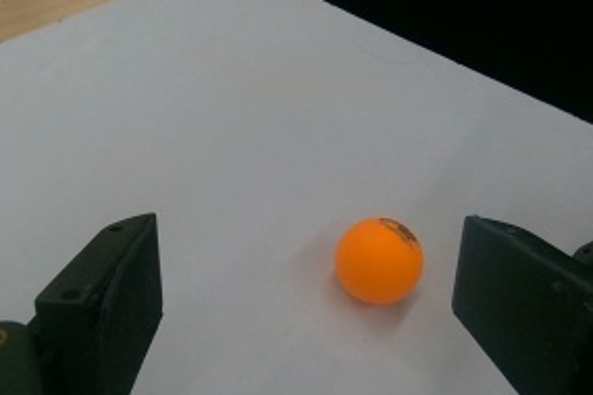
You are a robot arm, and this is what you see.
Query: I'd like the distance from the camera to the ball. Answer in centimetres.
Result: 19.4cm.
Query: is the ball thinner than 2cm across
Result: Nope.
